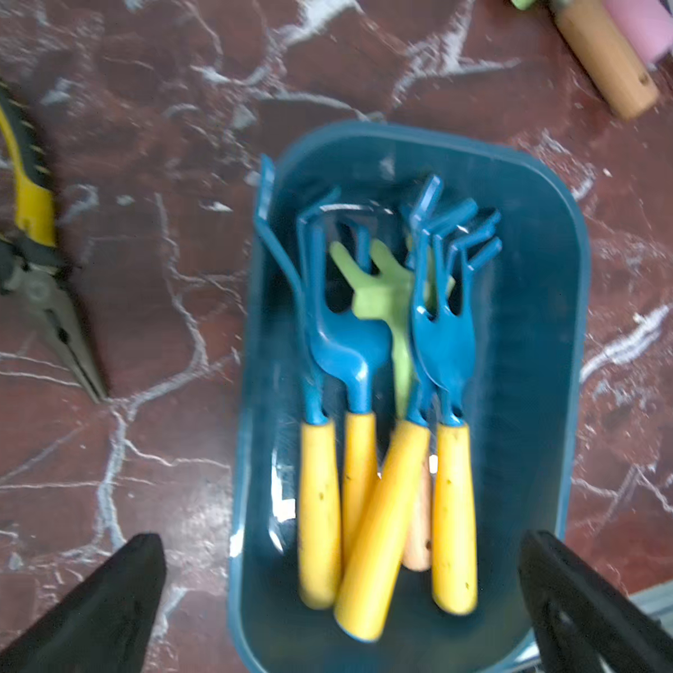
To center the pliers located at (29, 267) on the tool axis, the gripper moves 156 mm left and 31 mm up.
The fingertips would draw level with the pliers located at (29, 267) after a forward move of 121 mm.
